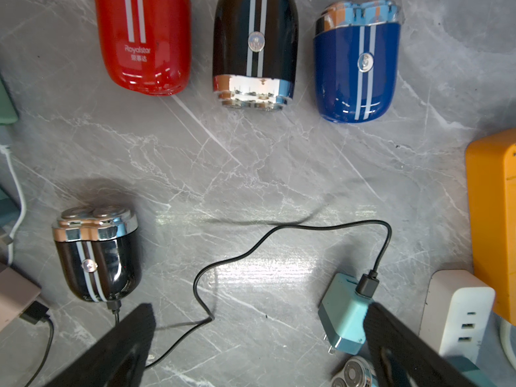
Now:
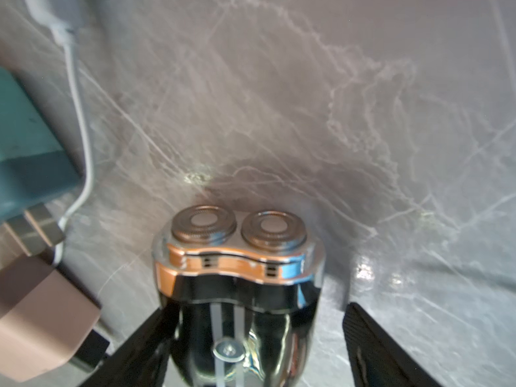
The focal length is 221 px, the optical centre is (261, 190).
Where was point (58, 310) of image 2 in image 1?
[12, 286]
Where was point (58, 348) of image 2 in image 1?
[13, 304]
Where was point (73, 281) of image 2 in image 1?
[21, 274]
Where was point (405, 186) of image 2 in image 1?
[173, 182]
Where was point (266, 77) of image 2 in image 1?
[100, 149]
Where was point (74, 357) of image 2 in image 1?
[24, 313]
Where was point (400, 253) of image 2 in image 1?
[185, 213]
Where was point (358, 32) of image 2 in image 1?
[130, 128]
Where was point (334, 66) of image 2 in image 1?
[125, 141]
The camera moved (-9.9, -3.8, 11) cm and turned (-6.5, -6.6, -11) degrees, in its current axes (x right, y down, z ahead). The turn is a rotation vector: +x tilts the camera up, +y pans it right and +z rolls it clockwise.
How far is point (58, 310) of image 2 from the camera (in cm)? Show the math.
Match in image 1: (12, 286)
Lens distortion: small, but non-square pixels can throw off triangulation
Depth by eye ≈ 10.1 cm
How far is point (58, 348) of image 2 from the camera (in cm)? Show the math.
Match in image 1: (13, 304)
Lens distortion: small, but non-square pixels can throw off triangulation
Depth by eye ≈ 9.7 cm
